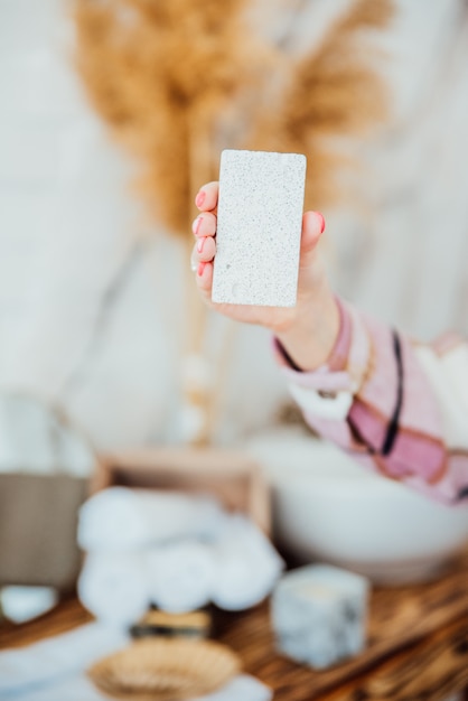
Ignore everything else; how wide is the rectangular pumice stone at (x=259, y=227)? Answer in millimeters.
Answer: Roughly 62 mm
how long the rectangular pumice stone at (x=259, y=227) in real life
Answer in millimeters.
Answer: Roughly 113 mm
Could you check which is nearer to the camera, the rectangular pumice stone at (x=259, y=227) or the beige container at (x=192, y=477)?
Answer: The rectangular pumice stone
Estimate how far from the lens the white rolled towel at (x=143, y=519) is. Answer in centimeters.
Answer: Roughly 125.1 cm
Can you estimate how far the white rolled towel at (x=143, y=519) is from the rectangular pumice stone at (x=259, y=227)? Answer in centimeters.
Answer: Roughly 50.0 cm
